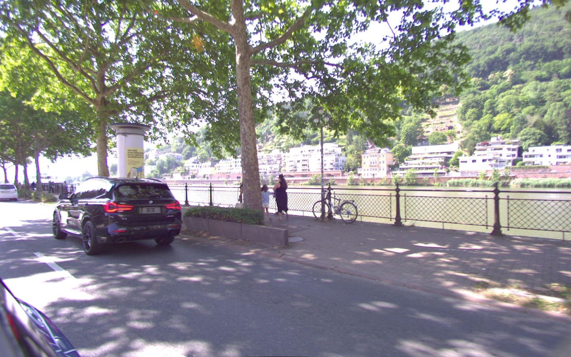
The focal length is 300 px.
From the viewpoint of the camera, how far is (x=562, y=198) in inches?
262

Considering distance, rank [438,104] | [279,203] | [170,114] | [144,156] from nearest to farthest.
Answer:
[438,104], [279,203], [144,156], [170,114]

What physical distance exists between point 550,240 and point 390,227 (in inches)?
140

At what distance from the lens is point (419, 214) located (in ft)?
28.8

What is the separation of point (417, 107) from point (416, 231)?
3800 millimetres

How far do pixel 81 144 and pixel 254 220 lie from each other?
46737mm

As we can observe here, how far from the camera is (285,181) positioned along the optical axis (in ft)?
35.6

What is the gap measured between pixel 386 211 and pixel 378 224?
0.49m

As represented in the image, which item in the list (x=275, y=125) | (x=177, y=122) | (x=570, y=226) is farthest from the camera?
(x=177, y=122)

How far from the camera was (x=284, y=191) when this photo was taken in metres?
10.8

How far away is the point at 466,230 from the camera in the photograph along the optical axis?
26.0 feet

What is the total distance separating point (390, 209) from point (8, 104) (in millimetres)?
37143

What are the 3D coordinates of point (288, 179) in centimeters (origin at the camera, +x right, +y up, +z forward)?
(27, -8, 1104)

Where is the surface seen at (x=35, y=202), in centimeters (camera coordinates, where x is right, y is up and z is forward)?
(-2126, -207, 2565)

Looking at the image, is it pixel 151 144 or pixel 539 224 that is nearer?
pixel 539 224

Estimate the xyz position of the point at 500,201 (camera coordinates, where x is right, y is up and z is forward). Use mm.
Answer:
(5426, -569, 7339)

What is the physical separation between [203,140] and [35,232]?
1073 cm

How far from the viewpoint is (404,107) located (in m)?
11.2

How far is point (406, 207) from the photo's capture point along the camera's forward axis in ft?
29.3

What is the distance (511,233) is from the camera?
7.45m

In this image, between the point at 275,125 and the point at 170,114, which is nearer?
the point at 275,125

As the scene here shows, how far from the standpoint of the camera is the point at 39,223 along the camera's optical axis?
11.6 metres

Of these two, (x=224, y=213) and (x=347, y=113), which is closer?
(x=224, y=213)
